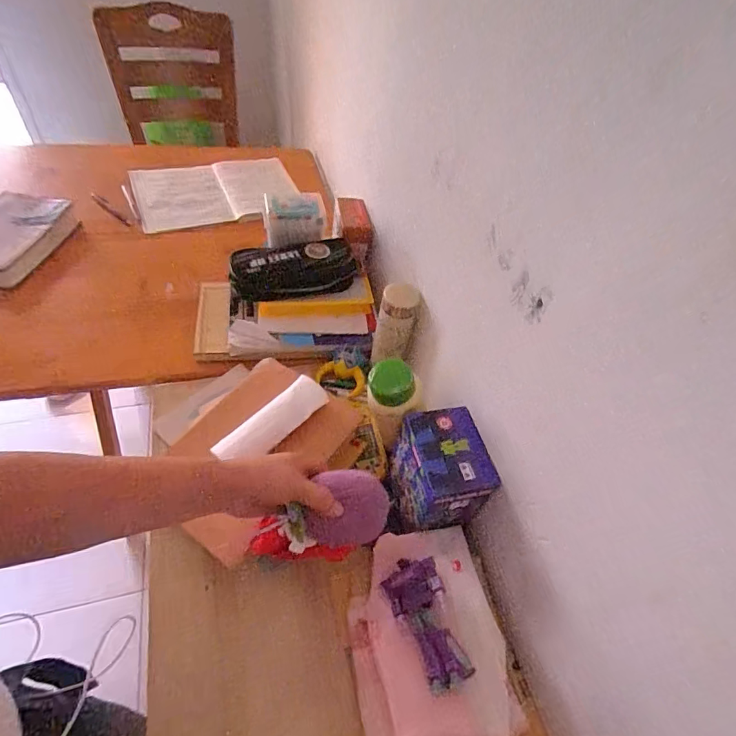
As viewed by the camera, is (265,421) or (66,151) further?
(66,151)

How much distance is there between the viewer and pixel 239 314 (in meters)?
0.77

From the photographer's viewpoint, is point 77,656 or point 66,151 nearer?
point 77,656

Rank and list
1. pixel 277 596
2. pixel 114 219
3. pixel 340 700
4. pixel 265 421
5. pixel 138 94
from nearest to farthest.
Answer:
pixel 340 700 < pixel 277 596 < pixel 265 421 < pixel 114 219 < pixel 138 94

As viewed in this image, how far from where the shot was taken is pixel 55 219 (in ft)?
2.88

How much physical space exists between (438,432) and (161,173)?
97.3 cm

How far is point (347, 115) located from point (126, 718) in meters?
1.23

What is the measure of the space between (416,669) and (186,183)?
1.08 meters

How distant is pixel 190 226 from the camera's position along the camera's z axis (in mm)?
987

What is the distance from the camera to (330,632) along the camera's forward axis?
51.5cm

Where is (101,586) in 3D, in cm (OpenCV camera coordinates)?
(-30.0, 24.6, 50.7)

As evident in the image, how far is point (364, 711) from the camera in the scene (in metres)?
0.47

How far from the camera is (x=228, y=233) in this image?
3.295ft

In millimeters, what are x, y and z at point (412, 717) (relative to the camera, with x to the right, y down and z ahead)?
(44, 347, 447)

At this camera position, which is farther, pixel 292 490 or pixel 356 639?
pixel 356 639

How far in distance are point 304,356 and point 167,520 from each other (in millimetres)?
404

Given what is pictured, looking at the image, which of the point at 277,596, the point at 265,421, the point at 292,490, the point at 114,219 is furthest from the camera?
the point at 114,219

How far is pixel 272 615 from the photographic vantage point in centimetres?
52.7

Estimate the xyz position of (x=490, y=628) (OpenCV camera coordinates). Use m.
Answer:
(0.131, 0.278, 0.481)

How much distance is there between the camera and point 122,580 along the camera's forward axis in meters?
0.52

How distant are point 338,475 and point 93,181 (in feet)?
3.38

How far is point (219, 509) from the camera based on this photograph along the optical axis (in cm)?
41.5

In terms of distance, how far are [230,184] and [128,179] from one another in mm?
234
